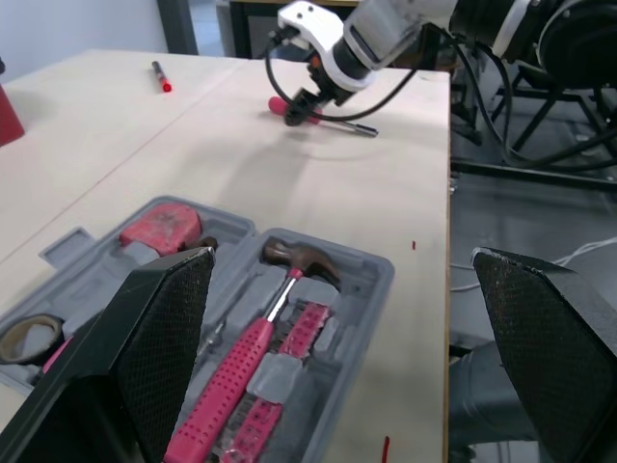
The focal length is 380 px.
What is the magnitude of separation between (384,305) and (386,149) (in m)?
0.256

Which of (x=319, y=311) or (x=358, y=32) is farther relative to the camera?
(x=358, y=32)

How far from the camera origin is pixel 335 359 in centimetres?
25.3

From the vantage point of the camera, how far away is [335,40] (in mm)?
408

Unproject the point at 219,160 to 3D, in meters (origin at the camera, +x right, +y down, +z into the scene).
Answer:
(-0.109, -0.084, 0.463)

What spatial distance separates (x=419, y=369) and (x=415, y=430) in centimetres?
4.2

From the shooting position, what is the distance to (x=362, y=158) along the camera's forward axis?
0.467 metres

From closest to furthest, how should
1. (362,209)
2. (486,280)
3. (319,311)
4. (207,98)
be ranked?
(486,280)
(319,311)
(362,209)
(207,98)

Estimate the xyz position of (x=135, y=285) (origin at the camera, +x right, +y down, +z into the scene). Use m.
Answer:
(-0.032, 0.010, 0.070)

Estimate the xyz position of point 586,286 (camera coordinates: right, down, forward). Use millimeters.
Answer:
(52, 11, 70)

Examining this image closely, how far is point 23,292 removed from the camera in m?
0.306

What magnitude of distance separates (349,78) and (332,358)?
29.3cm

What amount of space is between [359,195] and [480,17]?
190mm

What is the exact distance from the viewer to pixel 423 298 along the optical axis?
0.307 meters

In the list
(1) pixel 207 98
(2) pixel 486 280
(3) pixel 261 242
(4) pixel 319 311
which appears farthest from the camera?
(1) pixel 207 98

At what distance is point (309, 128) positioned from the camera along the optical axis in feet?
1.714

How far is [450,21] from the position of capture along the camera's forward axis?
1.023 feet

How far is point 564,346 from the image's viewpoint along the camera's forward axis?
6.6cm

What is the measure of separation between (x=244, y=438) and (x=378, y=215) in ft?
0.794

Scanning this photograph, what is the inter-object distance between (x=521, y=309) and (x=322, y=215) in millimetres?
305

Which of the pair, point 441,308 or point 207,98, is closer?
point 441,308

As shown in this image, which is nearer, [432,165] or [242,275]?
[242,275]

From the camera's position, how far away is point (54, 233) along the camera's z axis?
1.193 feet
